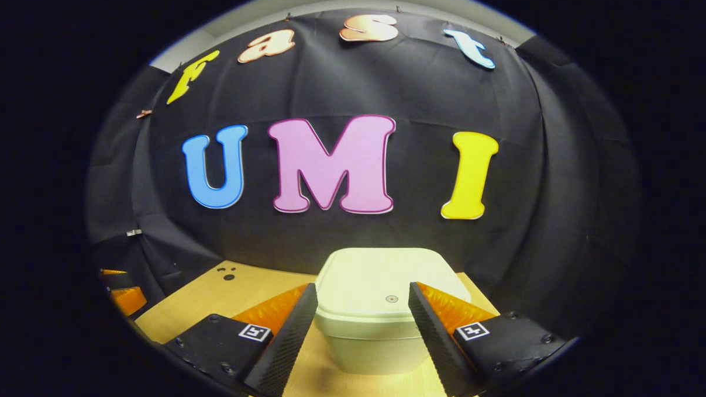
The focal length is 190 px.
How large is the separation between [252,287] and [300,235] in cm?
33.0

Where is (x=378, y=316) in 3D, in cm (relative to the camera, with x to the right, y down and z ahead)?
(2.6, 13.8, 15.9)

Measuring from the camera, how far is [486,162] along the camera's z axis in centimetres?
44.8

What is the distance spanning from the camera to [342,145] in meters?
0.47

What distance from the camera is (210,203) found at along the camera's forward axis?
535 mm

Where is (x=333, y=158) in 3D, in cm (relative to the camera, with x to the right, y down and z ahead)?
(-5.3, -11.9, 48.5)

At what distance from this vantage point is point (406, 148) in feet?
1.53

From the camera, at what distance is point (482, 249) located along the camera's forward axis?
0.55m

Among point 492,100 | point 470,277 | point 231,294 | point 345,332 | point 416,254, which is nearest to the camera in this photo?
point 345,332

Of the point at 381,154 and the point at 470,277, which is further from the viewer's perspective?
the point at 470,277

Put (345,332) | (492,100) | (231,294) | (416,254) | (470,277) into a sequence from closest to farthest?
(345,332), (416,254), (492,100), (231,294), (470,277)

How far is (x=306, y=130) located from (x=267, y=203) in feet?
0.90

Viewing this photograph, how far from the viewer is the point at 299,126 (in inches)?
18.27

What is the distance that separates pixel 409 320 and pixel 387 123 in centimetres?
47.2

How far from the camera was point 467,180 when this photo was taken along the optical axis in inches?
18.65

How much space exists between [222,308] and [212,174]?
517mm

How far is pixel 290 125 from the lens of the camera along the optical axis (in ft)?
1.52

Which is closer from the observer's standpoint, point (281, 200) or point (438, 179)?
point (438, 179)

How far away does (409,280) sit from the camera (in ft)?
0.73

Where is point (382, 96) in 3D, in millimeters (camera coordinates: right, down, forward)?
(76, -312, 431)

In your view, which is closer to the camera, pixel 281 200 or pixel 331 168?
pixel 331 168

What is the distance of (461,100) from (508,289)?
2.822 ft
